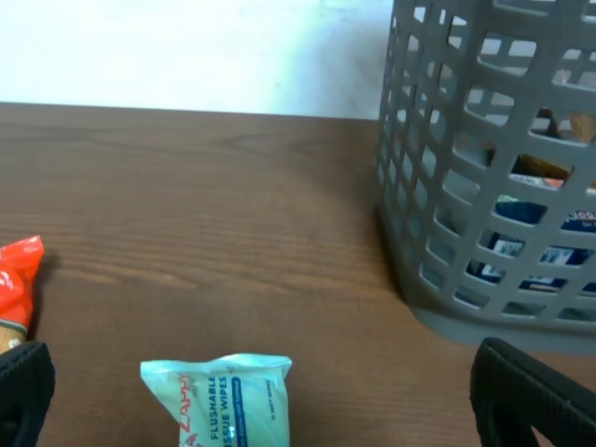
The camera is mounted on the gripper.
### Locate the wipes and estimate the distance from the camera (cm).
(221, 400), 20 centimetres

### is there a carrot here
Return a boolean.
false

